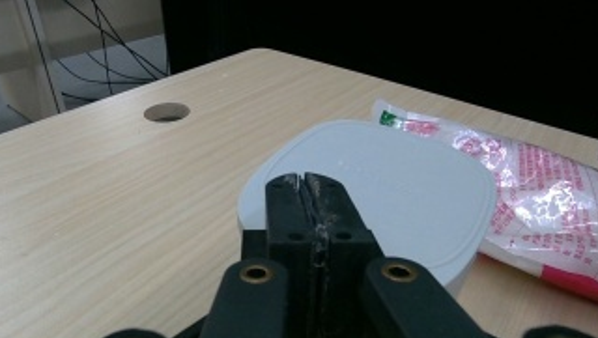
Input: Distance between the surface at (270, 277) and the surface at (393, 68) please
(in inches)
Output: About 41.3 in, straight-line.
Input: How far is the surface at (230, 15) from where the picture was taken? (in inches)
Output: 52.5 in or so.
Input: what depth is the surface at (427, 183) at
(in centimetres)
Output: Depth: 13.3 cm.
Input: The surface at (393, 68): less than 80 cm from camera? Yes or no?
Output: no
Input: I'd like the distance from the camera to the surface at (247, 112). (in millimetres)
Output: The depth is 445 mm.
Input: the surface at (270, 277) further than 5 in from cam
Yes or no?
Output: no
